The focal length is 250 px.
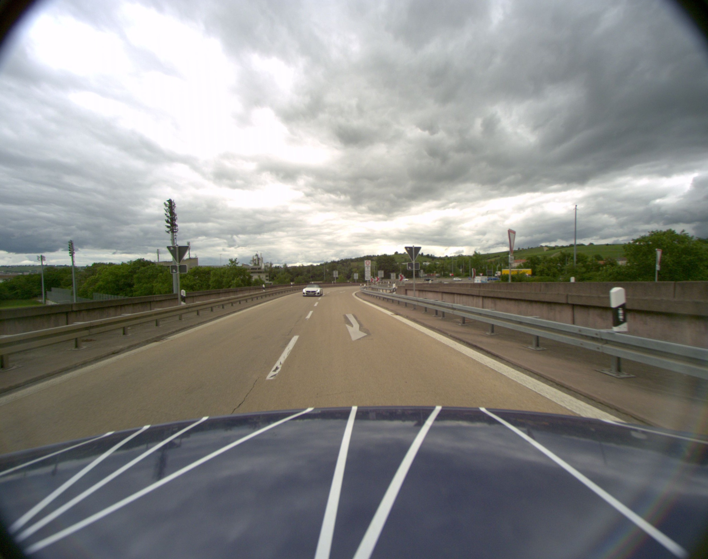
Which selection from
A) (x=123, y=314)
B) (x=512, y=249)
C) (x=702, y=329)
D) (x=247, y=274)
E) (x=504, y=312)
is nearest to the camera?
(x=702, y=329)

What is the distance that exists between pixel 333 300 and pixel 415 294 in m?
9.16

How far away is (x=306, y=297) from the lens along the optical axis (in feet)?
82.6

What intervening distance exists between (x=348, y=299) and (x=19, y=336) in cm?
1908

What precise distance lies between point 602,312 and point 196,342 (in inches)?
373

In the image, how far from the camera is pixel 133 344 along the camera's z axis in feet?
22.4

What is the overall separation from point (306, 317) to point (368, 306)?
533 centimetres

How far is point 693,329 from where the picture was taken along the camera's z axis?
3305mm

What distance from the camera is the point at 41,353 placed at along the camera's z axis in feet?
15.5

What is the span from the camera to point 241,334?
26.3ft

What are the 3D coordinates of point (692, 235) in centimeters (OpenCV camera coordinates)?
(6268, -863, 4630)

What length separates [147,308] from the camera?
9372mm

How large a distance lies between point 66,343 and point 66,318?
200 cm

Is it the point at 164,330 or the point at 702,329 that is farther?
the point at 164,330

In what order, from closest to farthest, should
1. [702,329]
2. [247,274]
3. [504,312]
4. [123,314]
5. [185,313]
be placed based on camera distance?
1. [702,329]
2. [504,312]
3. [123,314]
4. [185,313]
5. [247,274]

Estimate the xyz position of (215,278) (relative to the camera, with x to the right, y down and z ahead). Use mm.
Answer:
(-23446, -678, 41711)

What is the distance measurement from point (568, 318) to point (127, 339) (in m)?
11.3

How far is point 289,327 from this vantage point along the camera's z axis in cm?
898

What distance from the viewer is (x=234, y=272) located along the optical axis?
42956 mm

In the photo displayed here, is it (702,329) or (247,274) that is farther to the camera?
(247,274)

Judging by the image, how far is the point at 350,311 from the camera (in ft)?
43.6

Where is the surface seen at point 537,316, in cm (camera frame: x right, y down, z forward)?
(430, 80, 586)

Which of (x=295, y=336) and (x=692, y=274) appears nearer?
(x=295, y=336)
